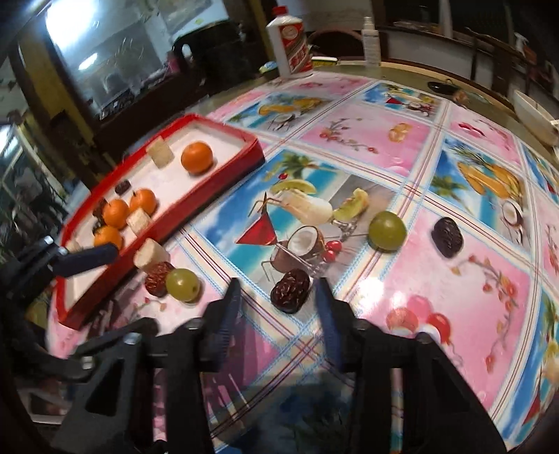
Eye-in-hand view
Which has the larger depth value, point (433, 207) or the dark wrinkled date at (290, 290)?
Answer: point (433, 207)
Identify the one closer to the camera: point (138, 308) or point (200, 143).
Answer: point (138, 308)
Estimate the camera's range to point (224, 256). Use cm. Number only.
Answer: 15.8
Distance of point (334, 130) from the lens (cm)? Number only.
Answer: 22.4
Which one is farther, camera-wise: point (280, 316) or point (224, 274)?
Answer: point (224, 274)
